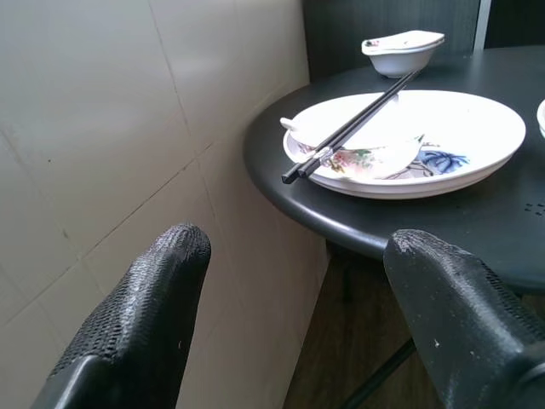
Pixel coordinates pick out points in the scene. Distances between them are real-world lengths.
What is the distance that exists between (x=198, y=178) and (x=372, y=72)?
0.48 meters

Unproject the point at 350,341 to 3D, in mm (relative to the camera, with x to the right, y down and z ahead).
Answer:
(198, 359, 908)

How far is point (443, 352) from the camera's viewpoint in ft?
0.23

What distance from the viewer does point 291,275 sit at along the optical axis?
33.05 inches

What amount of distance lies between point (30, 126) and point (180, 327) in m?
0.26

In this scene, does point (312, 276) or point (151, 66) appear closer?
point (151, 66)

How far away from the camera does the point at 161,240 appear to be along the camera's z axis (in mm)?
87

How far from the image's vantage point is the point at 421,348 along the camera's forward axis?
0.266ft

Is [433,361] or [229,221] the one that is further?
[229,221]

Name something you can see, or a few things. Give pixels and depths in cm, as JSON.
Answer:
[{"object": "white floral bowl", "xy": [365, 153], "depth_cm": 27.8}]

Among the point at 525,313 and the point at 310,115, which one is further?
the point at 310,115

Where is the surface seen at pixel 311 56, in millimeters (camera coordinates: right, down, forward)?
(94, -383, 893)

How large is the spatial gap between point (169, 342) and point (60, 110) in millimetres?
280

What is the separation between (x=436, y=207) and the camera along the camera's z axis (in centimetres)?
28.9

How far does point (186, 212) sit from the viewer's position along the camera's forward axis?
0.44 metres

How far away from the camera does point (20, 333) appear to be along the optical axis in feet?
0.86

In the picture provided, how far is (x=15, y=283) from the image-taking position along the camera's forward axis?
25.7 cm

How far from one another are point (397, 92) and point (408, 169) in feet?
0.31
